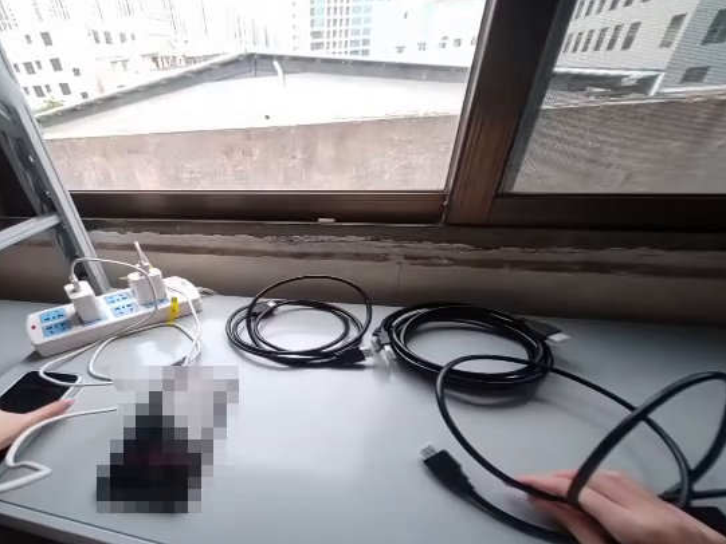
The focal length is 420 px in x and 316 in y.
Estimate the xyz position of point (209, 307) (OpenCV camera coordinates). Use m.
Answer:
(-0.204, 0.064, 0.541)

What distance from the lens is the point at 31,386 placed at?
1.230 ft

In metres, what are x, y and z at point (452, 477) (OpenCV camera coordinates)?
(0.064, 0.206, 0.341)

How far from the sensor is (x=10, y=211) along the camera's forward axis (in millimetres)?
618

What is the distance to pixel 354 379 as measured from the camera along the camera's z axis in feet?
1.449

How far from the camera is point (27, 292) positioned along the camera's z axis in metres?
0.600

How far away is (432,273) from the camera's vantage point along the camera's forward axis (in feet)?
1.963

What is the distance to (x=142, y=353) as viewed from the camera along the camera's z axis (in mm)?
438

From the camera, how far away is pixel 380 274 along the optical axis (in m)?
0.602

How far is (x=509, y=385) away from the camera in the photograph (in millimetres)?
444

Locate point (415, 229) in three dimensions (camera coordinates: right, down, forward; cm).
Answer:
(6.0, -7.0, 57.8)

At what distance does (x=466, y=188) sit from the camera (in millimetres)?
543
